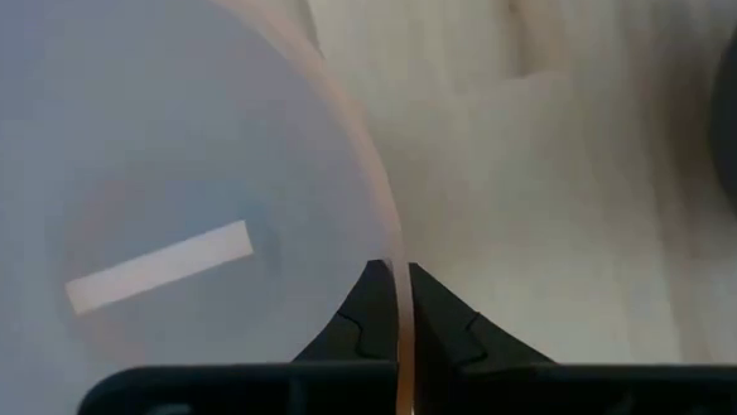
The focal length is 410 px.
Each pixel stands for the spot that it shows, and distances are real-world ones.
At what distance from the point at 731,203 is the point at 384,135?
0.452ft

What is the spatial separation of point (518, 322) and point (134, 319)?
14.6 cm

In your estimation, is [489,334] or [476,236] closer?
[489,334]

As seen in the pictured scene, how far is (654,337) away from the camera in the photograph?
167 millimetres

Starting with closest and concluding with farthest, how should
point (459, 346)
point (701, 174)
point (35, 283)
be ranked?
point (459, 346), point (35, 283), point (701, 174)

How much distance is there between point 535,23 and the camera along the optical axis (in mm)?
156

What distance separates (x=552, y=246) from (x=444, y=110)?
6.9 centimetres

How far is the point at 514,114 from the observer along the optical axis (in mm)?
160

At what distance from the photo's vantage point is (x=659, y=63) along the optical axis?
15.6cm

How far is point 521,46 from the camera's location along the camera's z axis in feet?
0.515

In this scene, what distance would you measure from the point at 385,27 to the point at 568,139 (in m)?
0.083

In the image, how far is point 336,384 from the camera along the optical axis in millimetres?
36

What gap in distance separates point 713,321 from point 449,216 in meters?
0.115

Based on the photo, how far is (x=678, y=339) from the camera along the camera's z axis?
0.167 metres

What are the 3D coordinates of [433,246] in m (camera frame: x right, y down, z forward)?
(0.026, 0.016, 0.166)

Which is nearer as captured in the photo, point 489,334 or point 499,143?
point 489,334

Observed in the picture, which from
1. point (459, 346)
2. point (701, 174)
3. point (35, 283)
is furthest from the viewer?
point (701, 174)

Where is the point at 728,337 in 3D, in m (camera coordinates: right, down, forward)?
(0.146, 0.052, 0.166)

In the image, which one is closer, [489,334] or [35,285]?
[489,334]

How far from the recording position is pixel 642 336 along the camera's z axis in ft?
0.548

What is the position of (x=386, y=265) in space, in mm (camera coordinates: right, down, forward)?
(5, 15, 103)

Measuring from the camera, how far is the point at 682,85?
6.14 inches

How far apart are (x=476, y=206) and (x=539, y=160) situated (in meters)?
0.030
